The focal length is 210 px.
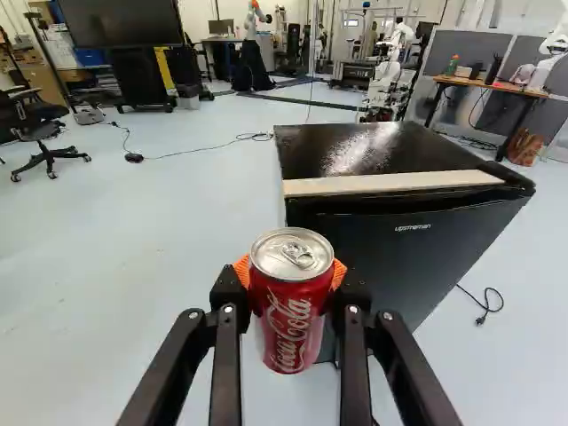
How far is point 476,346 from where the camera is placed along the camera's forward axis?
93.6 cm

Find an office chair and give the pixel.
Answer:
(37,133)

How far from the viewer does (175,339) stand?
10.7 centimetres

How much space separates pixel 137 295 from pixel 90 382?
0.362 meters

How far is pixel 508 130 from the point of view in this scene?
2593 mm

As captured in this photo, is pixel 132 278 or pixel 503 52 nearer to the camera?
pixel 132 278

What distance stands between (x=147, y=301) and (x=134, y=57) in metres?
3.952

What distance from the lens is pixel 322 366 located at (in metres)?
0.821

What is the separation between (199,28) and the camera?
17.821 ft

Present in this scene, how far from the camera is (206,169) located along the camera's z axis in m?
2.087

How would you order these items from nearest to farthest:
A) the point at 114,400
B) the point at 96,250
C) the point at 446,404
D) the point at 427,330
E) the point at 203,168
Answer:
the point at 446,404 < the point at 114,400 < the point at 427,330 < the point at 96,250 < the point at 203,168

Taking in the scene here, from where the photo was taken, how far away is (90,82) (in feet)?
13.176

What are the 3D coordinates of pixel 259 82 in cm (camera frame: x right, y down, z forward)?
(-78.7, -334.7, 504.2)

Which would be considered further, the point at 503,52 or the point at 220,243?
the point at 503,52

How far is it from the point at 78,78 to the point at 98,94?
0.419 metres

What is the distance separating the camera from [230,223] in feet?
4.819

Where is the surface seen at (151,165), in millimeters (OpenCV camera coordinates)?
(-1438, -585, 2149)

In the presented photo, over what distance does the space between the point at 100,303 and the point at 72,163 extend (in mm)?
2107
